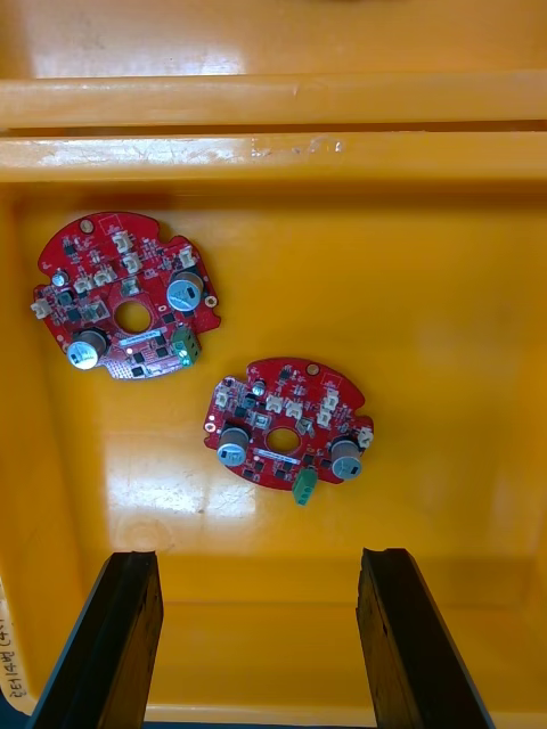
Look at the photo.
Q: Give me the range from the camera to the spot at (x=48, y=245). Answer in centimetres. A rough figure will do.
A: 22 cm
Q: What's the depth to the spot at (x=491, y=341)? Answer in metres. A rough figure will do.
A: 0.24 m
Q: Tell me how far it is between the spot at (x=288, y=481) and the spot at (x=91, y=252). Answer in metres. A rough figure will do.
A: 0.17 m
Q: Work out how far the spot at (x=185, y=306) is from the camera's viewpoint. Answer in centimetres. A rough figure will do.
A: 21 cm
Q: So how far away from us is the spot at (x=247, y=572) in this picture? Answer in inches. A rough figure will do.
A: 12 in
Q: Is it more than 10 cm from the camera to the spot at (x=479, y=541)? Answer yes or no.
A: yes
